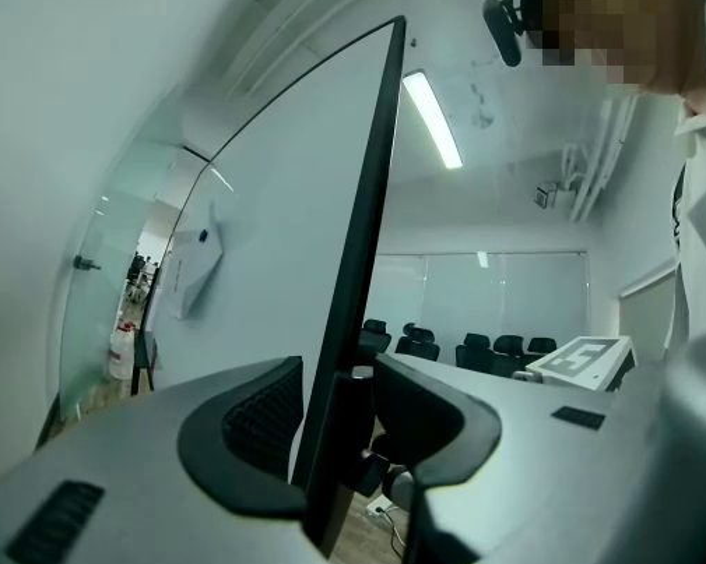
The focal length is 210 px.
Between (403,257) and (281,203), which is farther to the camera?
(403,257)

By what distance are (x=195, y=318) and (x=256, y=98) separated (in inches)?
113.50

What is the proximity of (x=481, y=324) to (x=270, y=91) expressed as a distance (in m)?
3.932

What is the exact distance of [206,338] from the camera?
27.4 cm

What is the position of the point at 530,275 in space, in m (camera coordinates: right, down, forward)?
(2.367, -0.025, 2.394)

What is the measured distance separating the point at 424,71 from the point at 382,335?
106.51 inches

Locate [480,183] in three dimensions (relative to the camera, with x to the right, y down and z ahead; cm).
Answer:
(194.2, -143.1, 272.7)

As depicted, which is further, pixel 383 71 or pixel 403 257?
pixel 403 257

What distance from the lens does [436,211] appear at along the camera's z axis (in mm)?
3223

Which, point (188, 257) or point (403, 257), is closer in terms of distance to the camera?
point (188, 257)

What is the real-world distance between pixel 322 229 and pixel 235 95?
2865mm

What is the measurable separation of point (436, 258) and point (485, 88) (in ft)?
7.537

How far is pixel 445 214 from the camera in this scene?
3.147 meters

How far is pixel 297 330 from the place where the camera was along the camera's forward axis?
0.170 m

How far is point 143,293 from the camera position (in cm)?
283.6

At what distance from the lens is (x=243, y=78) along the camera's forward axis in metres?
1.501

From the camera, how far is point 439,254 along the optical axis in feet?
10.218

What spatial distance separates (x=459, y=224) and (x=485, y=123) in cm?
155.8

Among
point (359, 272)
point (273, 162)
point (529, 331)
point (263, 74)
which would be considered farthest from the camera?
point (529, 331)

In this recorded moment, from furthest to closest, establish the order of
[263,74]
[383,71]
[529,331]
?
1. [529,331]
2. [263,74]
3. [383,71]

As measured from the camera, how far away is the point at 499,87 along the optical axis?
1.209 m

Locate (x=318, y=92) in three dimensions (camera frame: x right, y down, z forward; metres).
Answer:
(-0.061, -0.352, 0.299)

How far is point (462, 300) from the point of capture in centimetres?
280.6
